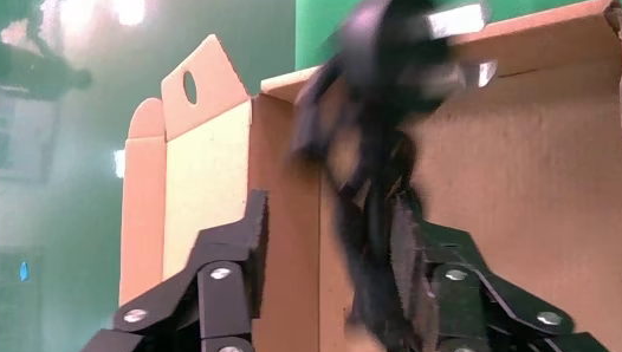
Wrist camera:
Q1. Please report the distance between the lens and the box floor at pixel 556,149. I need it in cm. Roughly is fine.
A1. 23 centimetres

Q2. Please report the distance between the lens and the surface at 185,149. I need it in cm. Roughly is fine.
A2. 39 centimetres

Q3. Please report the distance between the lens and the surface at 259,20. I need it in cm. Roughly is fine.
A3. 36 centimetres

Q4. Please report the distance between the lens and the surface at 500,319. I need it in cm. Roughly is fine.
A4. 11 centimetres

